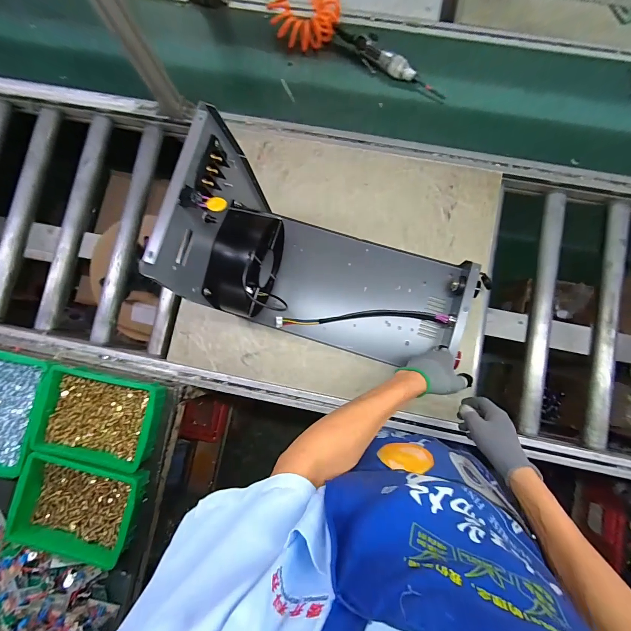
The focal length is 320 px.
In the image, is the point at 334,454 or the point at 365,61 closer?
the point at 334,454

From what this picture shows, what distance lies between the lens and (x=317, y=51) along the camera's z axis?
0.799 meters

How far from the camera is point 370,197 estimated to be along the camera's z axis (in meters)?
0.779

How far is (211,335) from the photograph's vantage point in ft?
2.509

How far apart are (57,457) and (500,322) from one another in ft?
3.899

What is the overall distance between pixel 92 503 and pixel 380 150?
1.043 meters

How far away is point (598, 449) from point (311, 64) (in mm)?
1131

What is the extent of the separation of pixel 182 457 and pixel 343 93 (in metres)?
1.196

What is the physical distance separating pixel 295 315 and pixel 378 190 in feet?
1.193

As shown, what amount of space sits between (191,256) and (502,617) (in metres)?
0.513

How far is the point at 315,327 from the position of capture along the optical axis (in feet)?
2.468

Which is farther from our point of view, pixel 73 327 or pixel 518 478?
pixel 73 327

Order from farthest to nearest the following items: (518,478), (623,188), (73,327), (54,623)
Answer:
1. (73,327)
2. (623,188)
3. (54,623)
4. (518,478)

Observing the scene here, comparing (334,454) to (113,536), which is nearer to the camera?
(334,454)

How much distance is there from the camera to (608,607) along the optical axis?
0.335m

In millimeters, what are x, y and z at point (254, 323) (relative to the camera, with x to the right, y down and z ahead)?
(-142, 18, 748)

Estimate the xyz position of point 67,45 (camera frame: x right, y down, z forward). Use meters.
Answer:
(-0.645, -0.701, 0.832)

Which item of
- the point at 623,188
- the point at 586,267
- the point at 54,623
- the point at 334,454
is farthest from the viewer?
the point at 586,267

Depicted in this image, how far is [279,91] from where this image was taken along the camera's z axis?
2.685ft

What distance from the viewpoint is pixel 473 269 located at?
677 millimetres

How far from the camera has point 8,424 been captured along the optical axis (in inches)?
28.08

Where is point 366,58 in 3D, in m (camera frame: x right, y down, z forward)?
(0.124, -0.625, 0.781)

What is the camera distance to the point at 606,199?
0.812m
